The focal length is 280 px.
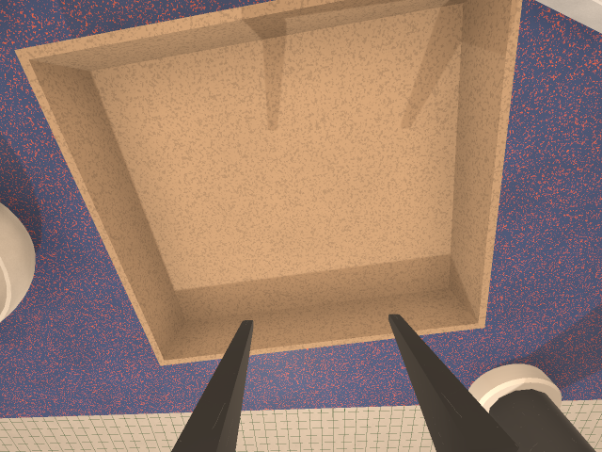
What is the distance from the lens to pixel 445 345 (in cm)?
29.1

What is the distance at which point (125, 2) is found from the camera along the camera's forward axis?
0.598ft

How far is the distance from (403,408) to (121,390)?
135.3 centimetres

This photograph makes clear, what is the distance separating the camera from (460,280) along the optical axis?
23.6 cm

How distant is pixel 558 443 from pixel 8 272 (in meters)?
0.454

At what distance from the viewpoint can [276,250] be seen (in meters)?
0.246

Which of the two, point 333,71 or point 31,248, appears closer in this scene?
point 333,71

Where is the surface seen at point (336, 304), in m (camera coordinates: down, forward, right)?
(0.074, 0.264, 0.033)

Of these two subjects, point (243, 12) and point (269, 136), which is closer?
point (243, 12)

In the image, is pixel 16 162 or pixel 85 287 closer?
pixel 16 162

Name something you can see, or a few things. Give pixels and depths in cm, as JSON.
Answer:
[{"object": "bin", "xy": [292, 166], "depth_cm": 21.9}]

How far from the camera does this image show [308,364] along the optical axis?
301 mm

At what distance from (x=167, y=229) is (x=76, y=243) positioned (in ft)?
0.281

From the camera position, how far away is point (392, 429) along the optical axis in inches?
53.06

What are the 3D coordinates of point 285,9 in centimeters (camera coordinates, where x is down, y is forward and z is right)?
(-11.0, 14.3, -0.8)

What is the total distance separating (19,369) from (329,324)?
1.125 ft

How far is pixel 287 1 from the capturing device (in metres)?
0.141

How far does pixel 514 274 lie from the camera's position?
0.259 metres
